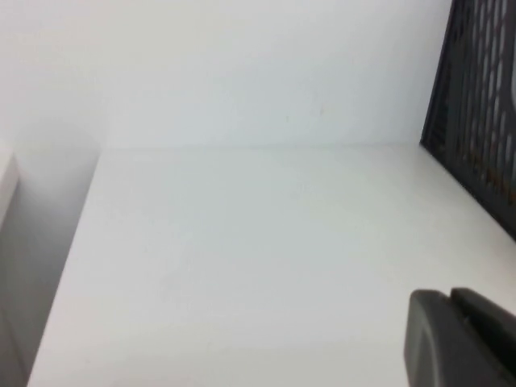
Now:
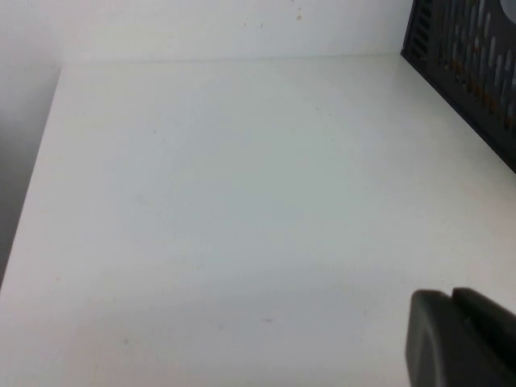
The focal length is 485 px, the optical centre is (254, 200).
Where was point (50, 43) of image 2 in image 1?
[93, 130]
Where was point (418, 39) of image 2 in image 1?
[436, 132]
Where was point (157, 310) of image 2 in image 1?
out of view
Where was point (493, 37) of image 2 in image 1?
[509, 134]
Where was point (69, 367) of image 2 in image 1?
out of view
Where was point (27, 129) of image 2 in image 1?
[64, 207]
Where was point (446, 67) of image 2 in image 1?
[464, 159]
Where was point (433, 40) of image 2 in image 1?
[450, 133]
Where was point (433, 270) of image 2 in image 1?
hidden
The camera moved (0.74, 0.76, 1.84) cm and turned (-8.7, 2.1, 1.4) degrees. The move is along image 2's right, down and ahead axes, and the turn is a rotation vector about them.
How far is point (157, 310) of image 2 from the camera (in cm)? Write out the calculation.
In image 1: out of view, so can't triangulate
Depth ≈ 30.8 cm
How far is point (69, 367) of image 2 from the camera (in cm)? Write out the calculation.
In image 1: out of view, so can't triangulate
Depth ≈ 27.6 cm
